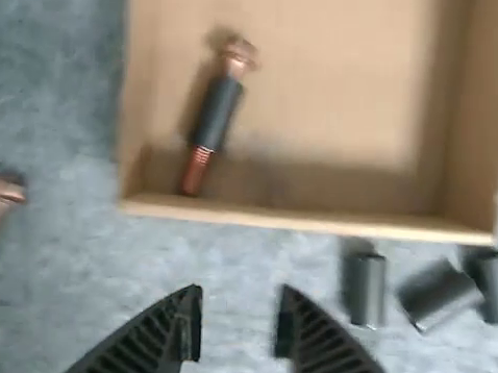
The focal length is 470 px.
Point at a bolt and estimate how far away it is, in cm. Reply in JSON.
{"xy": [4, 190], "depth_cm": 22.0}
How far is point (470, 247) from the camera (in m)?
0.24
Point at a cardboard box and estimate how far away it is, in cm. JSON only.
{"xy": [373, 127], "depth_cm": 22.9}
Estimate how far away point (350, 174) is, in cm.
23.1
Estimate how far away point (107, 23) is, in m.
0.23
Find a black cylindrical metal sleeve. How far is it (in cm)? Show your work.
Position in the image: (224, 91)
Edge pixels: (204, 146), (230, 76)
Span in the image = √((230 - 204)² + (146 - 76)²) = 75 px
Real span ≈ 3.3 cm
Depth = focal length · real span / span in the image = 470 · 3.3 / 75 = 20.7 cm
